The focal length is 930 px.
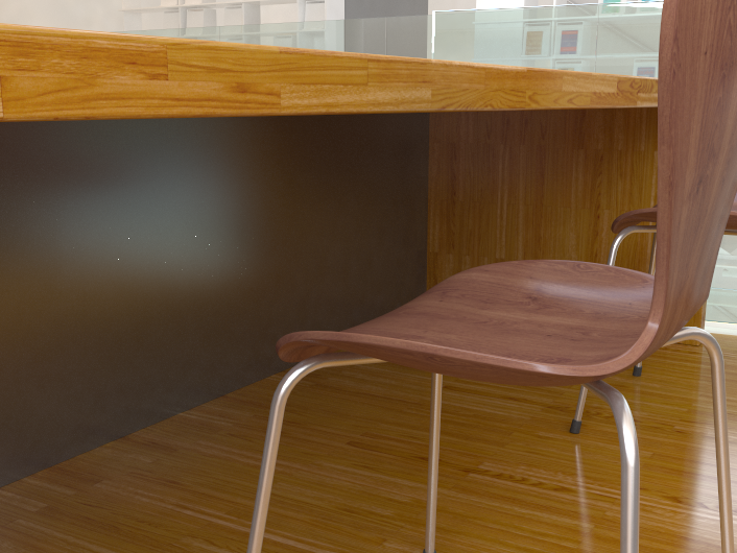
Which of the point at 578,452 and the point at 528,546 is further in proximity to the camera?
the point at 578,452

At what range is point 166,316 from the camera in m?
1.66

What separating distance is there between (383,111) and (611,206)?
5.09ft

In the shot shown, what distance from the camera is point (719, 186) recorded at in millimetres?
691

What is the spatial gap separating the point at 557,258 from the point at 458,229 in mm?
282

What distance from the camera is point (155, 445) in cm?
155

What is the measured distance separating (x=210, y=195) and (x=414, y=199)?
0.82 metres

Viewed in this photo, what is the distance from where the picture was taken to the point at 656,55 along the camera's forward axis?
2.27 metres

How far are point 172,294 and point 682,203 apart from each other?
119 cm

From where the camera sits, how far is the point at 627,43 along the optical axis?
229 centimetres

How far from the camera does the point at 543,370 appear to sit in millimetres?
617

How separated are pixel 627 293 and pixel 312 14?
30.2 ft

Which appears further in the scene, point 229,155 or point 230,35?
point 230,35

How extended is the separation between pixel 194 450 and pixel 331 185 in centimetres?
77

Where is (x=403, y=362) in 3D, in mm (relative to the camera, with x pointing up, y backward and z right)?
(-63, -678, 26)

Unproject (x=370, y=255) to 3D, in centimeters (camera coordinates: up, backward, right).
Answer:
(5, -227, 0)

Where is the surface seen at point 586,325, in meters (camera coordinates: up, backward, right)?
(-0.04, -0.85, 0.20)

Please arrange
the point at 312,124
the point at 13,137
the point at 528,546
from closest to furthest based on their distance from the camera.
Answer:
the point at 528,546 → the point at 13,137 → the point at 312,124

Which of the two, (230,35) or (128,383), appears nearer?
(128,383)

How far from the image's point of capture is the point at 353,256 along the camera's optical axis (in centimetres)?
220

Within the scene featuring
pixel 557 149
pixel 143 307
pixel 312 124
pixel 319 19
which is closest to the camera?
pixel 143 307

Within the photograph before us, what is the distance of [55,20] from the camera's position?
1170 cm

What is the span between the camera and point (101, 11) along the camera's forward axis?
12.3m
